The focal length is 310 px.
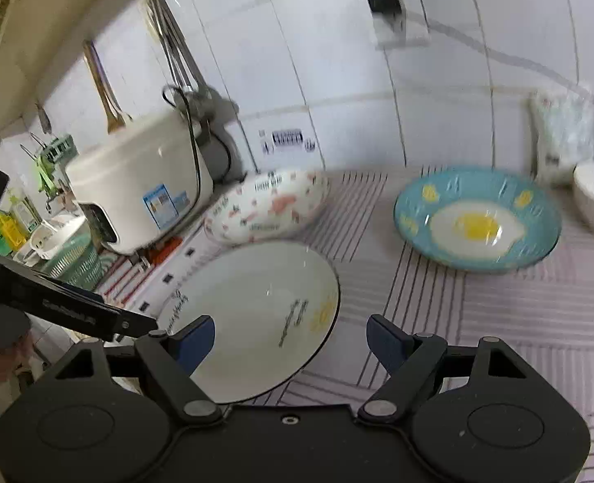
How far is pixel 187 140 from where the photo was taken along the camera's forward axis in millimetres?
494

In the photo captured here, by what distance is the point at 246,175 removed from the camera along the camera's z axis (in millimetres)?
605

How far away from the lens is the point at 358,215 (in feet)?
1.33

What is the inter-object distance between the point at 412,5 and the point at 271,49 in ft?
0.80

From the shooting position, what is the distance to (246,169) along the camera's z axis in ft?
2.09

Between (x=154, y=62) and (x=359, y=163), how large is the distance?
488 mm

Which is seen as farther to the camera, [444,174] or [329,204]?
[329,204]

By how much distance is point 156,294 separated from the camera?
1.311ft

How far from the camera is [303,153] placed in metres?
0.56

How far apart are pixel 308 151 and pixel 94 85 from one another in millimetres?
669

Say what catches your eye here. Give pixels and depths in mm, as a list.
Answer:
- white rice cooker (142,185): 443 mm
- striped mat (499,317): 221 mm

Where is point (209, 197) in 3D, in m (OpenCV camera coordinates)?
(-0.173, -0.088, 0.585)

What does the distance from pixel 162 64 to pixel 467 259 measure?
2.140 ft

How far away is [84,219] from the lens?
1.931ft

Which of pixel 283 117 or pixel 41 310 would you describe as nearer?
pixel 41 310

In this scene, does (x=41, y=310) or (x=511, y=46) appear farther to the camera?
(x=511, y=46)

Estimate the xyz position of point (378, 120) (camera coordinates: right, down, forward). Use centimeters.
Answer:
(13.1, -19.6, 45.3)

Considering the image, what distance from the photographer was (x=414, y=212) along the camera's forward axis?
13.64 inches
